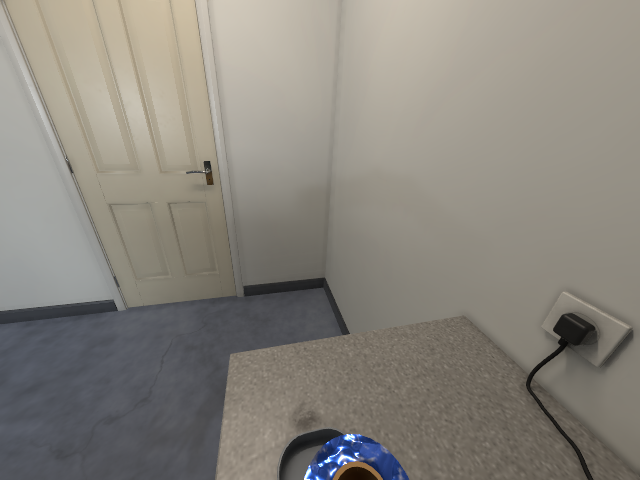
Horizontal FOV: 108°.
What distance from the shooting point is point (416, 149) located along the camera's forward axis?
0.756 metres

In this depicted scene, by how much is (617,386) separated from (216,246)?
1.841 m

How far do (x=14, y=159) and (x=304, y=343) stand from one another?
189.1 cm

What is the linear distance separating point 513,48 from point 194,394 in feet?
5.779

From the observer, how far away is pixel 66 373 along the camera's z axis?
1.306 meters

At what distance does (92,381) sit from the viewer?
127.2 cm

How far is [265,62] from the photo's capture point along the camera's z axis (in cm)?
132.6

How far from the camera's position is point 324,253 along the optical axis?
6.462 feet

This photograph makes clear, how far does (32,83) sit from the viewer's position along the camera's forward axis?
114.2 centimetres

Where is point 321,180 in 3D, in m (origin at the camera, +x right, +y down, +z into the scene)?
(0.011, -0.432, 1.694)

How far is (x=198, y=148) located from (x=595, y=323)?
1.731 metres

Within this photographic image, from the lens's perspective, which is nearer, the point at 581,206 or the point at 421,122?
the point at 581,206

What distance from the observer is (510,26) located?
458mm

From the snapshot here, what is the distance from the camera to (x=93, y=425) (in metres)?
1.090

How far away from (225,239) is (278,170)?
2.095 ft

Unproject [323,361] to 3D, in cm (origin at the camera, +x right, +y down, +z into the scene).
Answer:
(0.7, 24.6, 47.2)

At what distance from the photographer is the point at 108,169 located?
4.532 ft

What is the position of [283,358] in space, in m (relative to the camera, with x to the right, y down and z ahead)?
(-0.074, 0.241, 0.474)

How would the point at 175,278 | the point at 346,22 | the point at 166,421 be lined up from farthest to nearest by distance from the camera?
1. the point at 175,278
2. the point at 346,22
3. the point at 166,421

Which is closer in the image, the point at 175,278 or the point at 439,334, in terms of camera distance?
the point at 439,334

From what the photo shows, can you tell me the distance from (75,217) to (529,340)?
2.178 metres

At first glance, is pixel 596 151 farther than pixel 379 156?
No

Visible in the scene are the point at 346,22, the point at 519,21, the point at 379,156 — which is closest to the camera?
the point at 519,21
